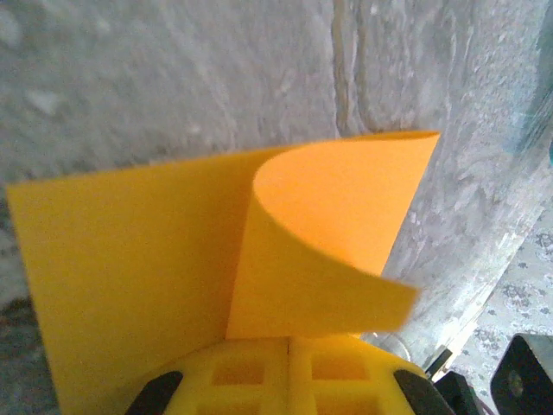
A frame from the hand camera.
Input: How much distance lies between the spot at (505, 68) and the spot at (514, 79), point to point (centimetres)? Tell me briefly.
Output: roughly 2 centimeters
Input: Looking at this photo, what's the depth of the spot at (397, 220) (centimetres)? Tell me briefly.
Output: That's 12 centimeters.
Input: how far the spot at (244, 207) from the spot at (379, 22)
I need it in centimetres. Tell me briefly.
Output: They're about 4 centimeters apart.
Input: the depth at the spot at (137, 339) (centimetres)? Tell me briefly.
Output: Maybe 7 centimeters.
Input: Tell me which of the spot at (244, 207) and the spot at (514, 79) is more distant from the lens. Tell me briefly.
Output: The spot at (514, 79) is the farther one.
Input: From the camera's point of view, which is nearer: the spot at (304, 182) or the spot at (505, 68)? Tell me briefly.
Output: The spot at (304, 182).
Input: is the spot at (379, 22) further away than 13 centimeters from cam
Output: no
